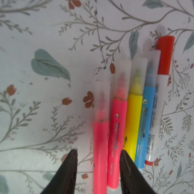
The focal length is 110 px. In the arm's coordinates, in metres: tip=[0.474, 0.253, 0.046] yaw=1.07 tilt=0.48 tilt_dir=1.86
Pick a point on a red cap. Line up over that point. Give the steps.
Red cap: at (165, 55)
Going straight down, the gripper lands at: (92, 147)
Offset right in the picture ~ 0.080 m
Offset up in the picture ~ 0.086 m
Picture right, in the arm's axes = (cos(yaw), sin(yaw)) = (cos(1.07), sin(1.07)) = (0.480, 0.877)
Picture up, in the arm's axes = (-sin(yaw), cos(yaw)) = (-0.877, 0.480)
Move = offset right * picture right + offset up * picture up = 0.080 * (0.480, 0.877) + 0.086 * (-0.877, 0.480) = (-0.037, 0.111) m
New position = tip + move = (0.474, 0.253) + (-0.037, 0.111) = (0.437, 0.364) m
Distance to move = sqrt((-0.037)**2 + 0.111**2) = 0.117 m
Lined up already (within 0.02 m)? 0.117 >= 0.02, so no
